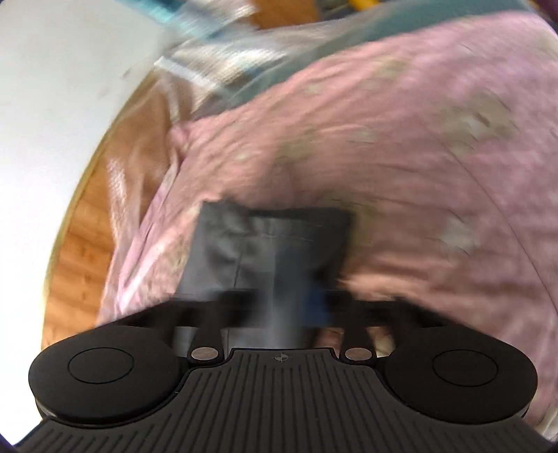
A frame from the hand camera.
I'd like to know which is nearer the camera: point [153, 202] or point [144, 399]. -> Point [144, 399] is nearer.
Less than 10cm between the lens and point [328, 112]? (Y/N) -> N.
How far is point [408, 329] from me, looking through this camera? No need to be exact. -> Depth: 6cm.
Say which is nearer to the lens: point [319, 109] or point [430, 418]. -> Point [430, 418] is nearer.
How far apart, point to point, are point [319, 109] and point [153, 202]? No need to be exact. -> I'd say 38cm.
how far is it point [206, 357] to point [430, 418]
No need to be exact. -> roughly 5cm
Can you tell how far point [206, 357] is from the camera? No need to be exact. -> It's about 6cm away.
